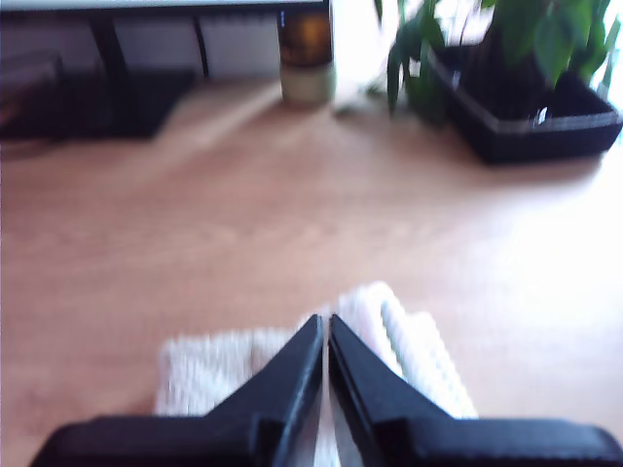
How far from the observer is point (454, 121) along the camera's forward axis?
428mm

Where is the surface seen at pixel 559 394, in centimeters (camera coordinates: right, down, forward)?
(12.1, 8.0, 22.3)

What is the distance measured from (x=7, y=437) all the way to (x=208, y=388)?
10.2 cm

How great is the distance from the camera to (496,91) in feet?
1.36

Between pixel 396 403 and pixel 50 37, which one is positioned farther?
pixel 50 37

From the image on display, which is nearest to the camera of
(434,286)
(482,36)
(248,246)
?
(434,286)

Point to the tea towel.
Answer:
(414, 355)

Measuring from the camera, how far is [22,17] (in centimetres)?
41.3

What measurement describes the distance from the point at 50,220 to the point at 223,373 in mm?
219

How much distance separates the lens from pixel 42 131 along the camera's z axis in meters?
0.46

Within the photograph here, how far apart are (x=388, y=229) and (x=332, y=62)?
9.28 inches

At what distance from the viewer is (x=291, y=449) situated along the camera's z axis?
0.260ft

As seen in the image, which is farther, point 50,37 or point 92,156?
point 50,37

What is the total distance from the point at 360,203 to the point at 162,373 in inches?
7.47

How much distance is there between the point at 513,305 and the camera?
10.48 inches

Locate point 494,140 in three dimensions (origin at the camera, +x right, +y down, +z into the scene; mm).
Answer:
(143, -78, 360)

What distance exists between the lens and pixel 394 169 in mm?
383

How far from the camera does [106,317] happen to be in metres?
0.28
